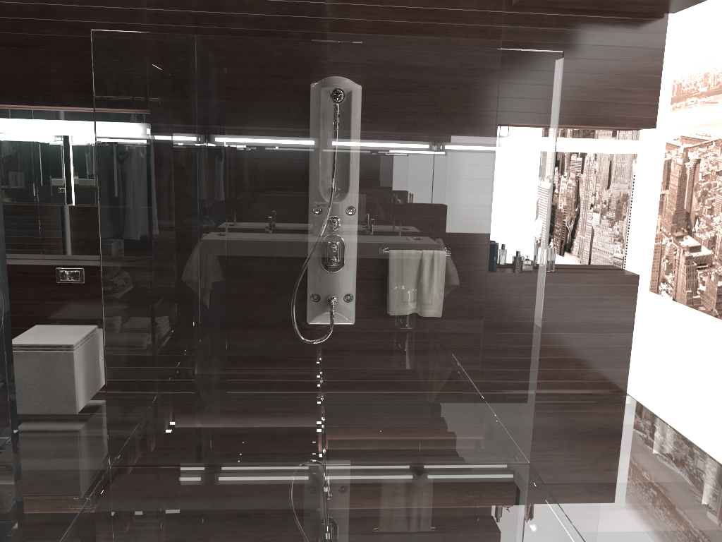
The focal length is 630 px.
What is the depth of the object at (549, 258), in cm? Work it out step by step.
Endpoints: (551, 244), (550, 272)
True size ≈ 17.5 cm
Size in the image = sqrt((551 - 550)^2 + (272 - 244)^2) = 28 px
Depth = focal length * true size / size in the image = 630 * 17.5 / 28 = 393.8 cm
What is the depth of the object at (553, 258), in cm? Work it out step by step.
Endpoints: (554, 244), (553, 271)
True size ≈ 17.6 cm
Size in the image = sqrt((554 - 553)^2 + (271 - 244)^2) = 27 px
Depth = focal length * true size / size in the image = 630 * 17.6 / 27 = 410.7 cm
